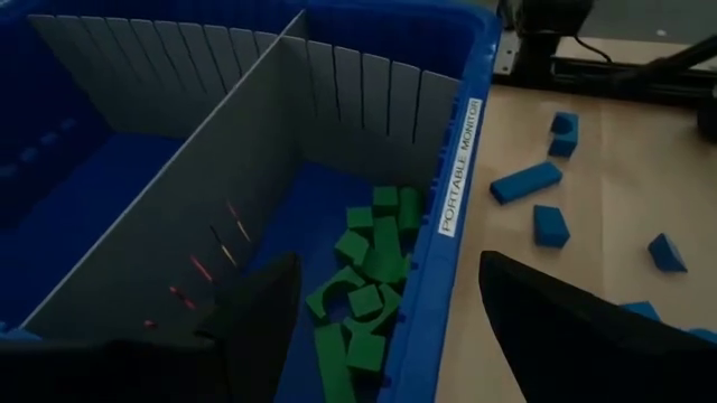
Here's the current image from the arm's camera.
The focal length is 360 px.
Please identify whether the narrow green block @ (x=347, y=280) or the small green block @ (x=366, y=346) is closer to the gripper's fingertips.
The small green block.
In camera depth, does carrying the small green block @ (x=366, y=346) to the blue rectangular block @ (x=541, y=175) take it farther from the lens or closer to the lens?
Farther.
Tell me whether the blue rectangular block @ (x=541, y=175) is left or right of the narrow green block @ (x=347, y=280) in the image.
Right.
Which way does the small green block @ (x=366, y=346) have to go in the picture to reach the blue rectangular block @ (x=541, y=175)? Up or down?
Up.
